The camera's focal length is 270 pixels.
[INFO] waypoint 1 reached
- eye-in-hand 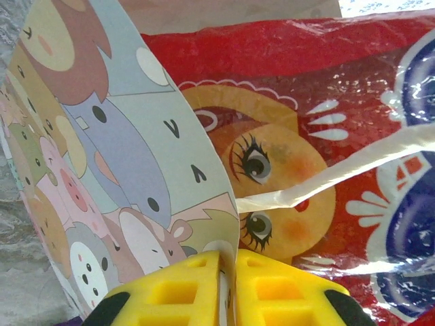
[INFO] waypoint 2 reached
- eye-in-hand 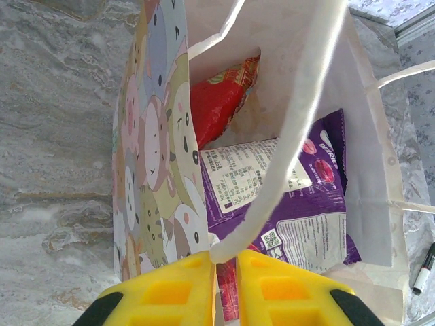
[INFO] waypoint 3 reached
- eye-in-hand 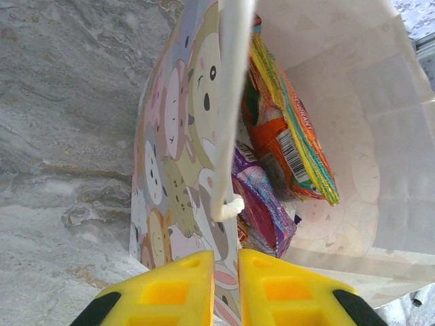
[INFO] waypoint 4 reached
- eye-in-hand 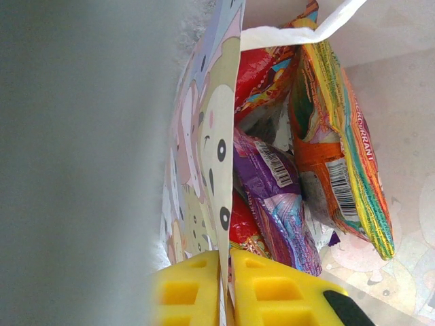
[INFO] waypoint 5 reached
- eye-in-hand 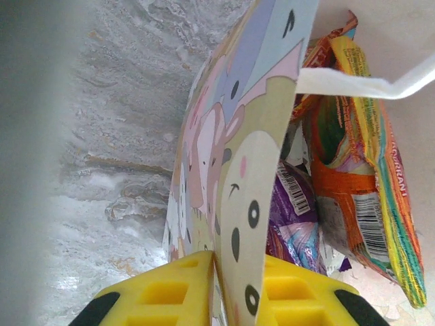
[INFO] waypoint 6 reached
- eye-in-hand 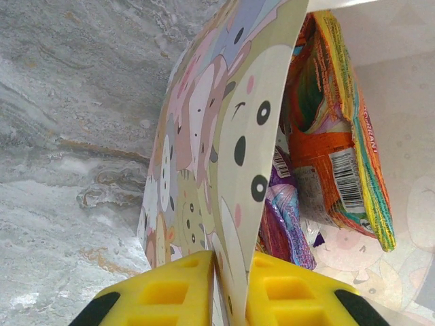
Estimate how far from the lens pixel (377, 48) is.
17.1 cm
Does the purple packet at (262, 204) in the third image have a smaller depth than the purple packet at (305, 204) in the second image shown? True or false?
false
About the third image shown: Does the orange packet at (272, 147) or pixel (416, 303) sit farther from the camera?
pixel (416, 303)
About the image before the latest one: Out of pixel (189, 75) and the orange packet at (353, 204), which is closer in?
the orange packet at (353, 204)
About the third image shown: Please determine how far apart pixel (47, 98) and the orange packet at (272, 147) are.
26.3 cm
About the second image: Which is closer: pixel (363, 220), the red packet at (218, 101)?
pixel (363, 220)
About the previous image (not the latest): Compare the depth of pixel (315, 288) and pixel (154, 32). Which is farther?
pixel (154, 32)
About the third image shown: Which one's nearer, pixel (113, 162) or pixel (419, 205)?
pixel (419, 205)
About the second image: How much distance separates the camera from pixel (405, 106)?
67.5 cm
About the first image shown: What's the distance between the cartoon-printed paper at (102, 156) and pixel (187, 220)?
4.7 cm
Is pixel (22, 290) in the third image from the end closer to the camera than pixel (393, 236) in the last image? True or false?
false
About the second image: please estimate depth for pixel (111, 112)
35.2 cm
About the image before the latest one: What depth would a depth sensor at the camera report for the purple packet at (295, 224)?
16.1 cm
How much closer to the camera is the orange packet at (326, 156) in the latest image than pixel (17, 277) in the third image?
10.7 cm
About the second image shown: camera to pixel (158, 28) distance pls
12.7 cm
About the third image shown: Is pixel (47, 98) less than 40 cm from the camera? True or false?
true
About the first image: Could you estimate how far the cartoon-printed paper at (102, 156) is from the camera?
10.9 cm
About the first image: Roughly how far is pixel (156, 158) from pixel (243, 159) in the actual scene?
2.9 cm
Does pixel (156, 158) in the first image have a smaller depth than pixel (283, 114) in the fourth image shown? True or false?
true
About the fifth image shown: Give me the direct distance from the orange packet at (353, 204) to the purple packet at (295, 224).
3.5 cm
